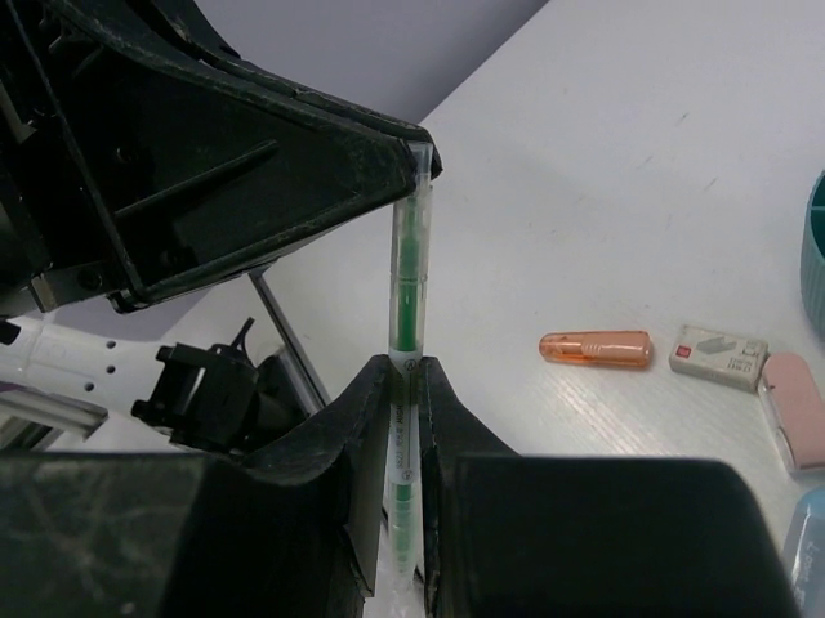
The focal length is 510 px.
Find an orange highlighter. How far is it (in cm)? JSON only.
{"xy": [620, 348], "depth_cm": 37.5}
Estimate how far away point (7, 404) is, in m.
0.61
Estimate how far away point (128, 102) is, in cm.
13.6
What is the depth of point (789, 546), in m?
0.28
